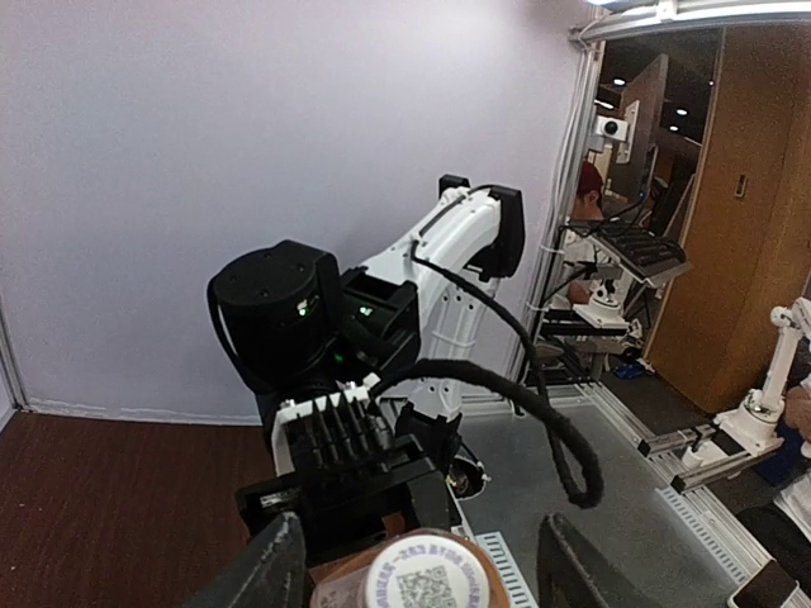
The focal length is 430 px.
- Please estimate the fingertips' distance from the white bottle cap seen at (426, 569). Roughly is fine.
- 1 cm
